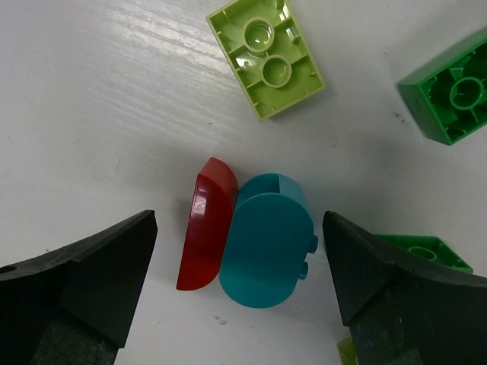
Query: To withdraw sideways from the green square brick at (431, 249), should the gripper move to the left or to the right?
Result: Left
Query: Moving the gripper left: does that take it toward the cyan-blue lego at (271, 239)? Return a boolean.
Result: False
